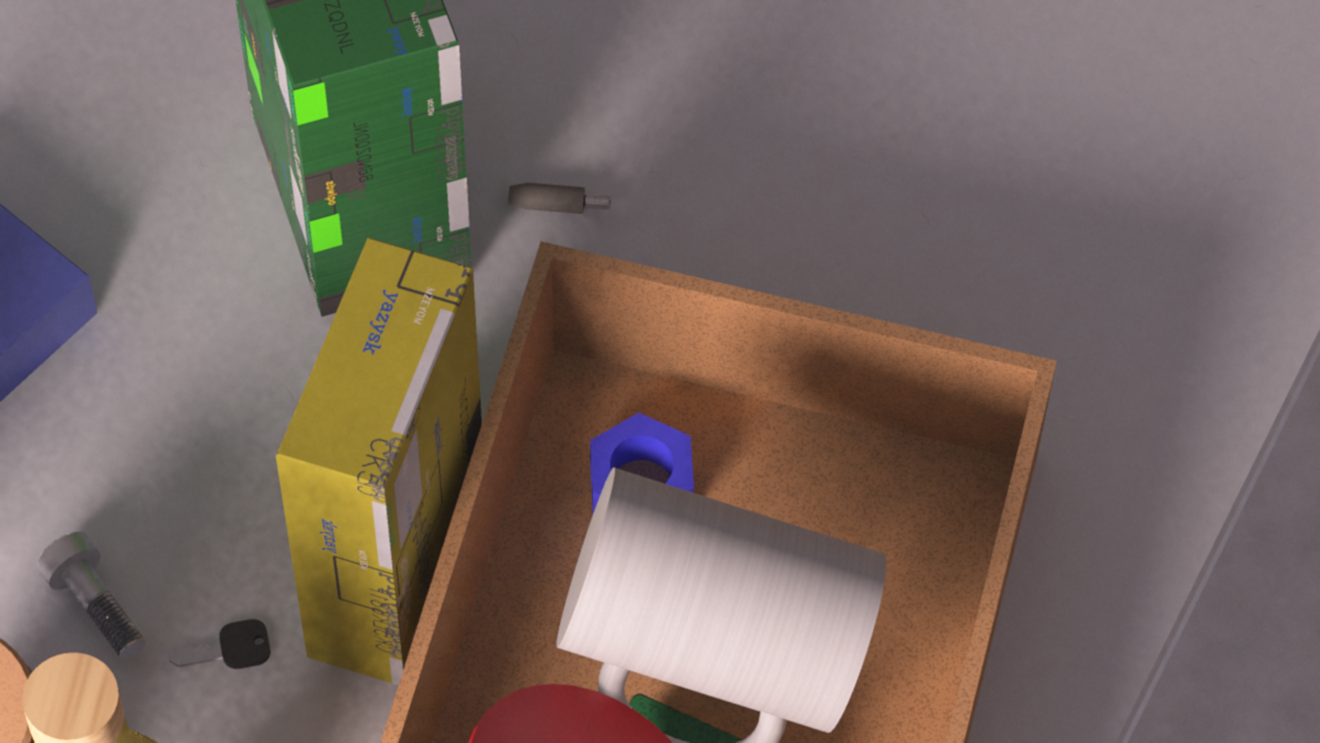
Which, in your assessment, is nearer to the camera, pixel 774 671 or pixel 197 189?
pixel 774 671

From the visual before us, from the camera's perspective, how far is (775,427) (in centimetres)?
158.1

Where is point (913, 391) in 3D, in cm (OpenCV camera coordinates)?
(9.7, 0.8, 155.0)

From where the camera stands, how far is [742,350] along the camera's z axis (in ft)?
5.11

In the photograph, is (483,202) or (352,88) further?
(483,202)

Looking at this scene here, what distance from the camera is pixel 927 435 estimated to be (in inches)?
62.10

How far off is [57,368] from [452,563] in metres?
0.21

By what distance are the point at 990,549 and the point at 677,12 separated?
27.5 cm

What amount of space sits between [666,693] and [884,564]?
0.13 m

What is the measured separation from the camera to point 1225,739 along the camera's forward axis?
7.685 ft

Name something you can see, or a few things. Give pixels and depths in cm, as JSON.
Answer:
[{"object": "mug", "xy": [721, 603], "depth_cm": 141.4}]

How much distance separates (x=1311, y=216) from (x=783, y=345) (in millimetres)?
239

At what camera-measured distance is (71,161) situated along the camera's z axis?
1.64 metres

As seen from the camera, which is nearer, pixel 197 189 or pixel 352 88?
pixel 352 88

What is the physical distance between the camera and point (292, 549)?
1451 millimetres

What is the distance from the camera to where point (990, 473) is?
157.2 cm

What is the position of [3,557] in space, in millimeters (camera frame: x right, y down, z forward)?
(-252, 71, 1553)

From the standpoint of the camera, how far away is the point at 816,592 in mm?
1420
